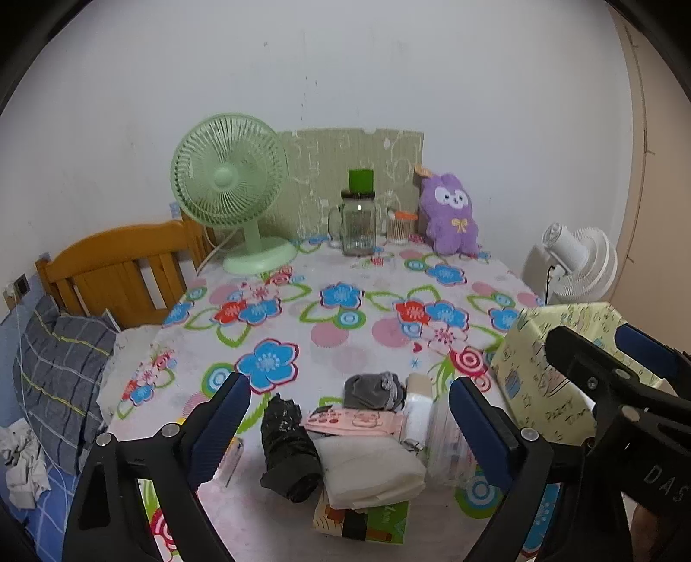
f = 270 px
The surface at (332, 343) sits 35.2 cm from the camera.
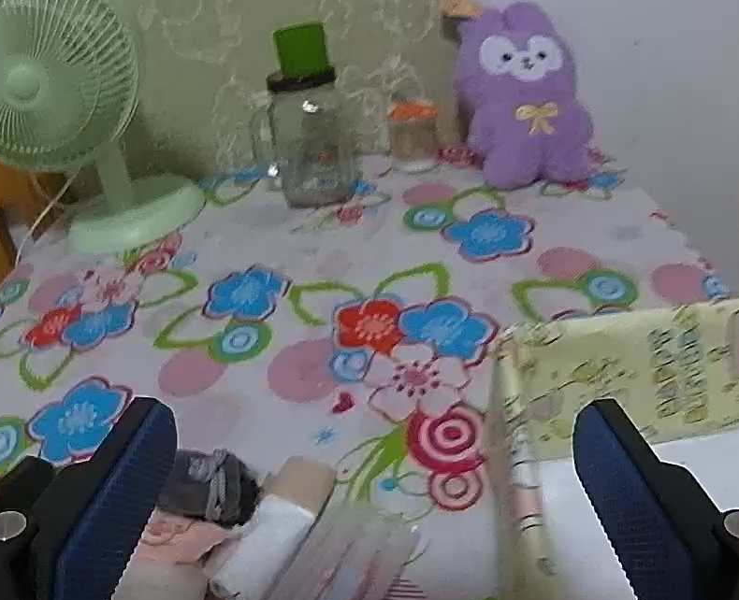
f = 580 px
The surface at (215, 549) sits 26.1 cm from the camera.
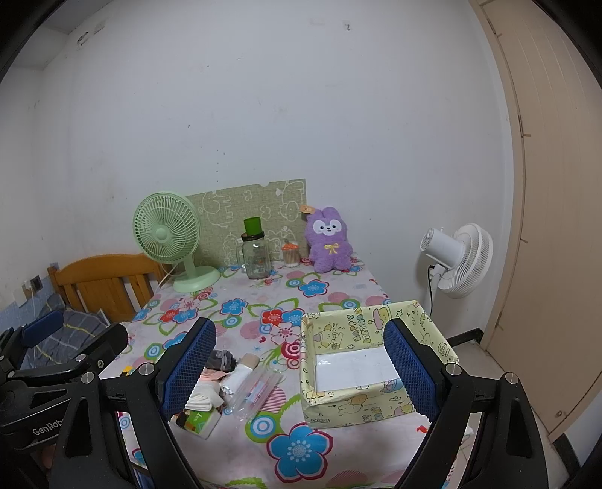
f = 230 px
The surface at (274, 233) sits 81.9 cm from the camera.
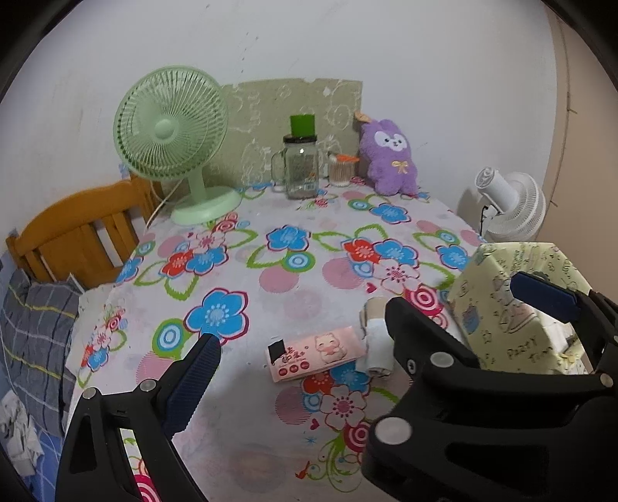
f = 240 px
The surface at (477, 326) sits 20.2 cm from the camera.
